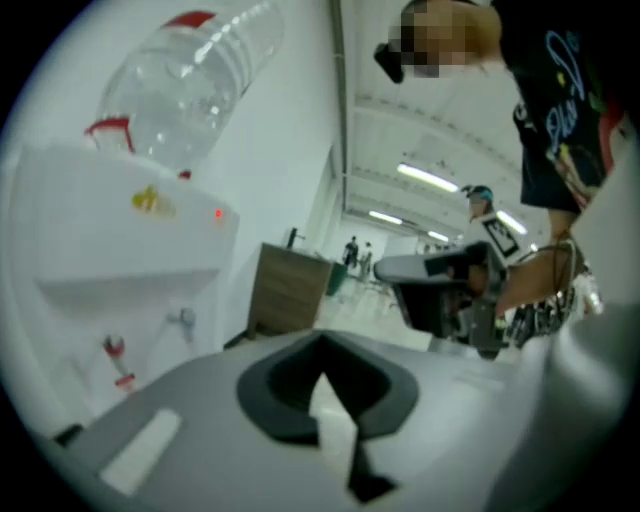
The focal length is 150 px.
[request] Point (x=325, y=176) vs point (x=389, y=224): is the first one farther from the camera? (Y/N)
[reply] N
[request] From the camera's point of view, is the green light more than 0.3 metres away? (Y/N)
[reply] This photo doesn't show any green light.
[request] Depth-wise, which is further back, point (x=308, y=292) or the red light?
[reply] Point (x=308, y=292) is farther.
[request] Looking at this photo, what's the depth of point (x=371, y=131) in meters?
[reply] Maybe 2.00 metres.
